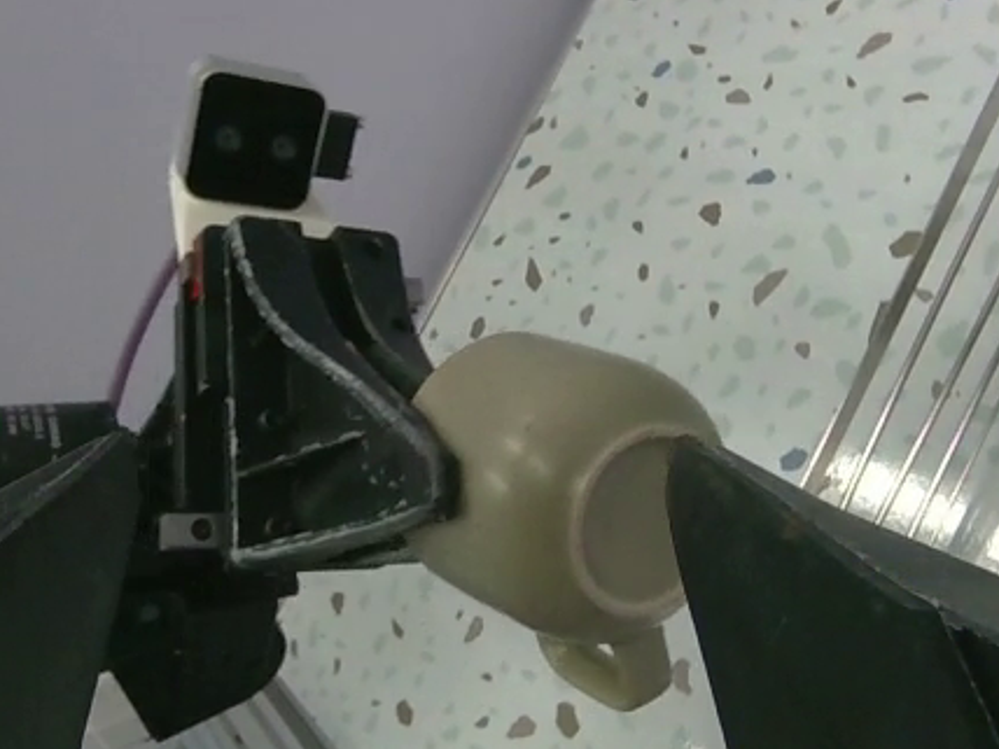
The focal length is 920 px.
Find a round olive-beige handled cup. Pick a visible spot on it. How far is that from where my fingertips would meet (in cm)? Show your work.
Where the fingertips would meet: pixel (399, 458), depth ≈ 14.9 cm
Round olive-beige handled cup: pixel (559, 428), depth ≈ 17.7 cm
Forward = object depth − fingertip depth = 17.7 − 14.9 = 2.8 cm
Right of the fingertips ≈ 3.0 cm
Down from the fingertips ≈ -0.2 cm
Straight-line distance = √(forward² + right² + down²) = √(2.8² + 3.0² + (-0.2)²) = 4.1 cm
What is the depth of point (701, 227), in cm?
60.9
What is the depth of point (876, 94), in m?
0.553
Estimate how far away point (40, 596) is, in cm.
11.3
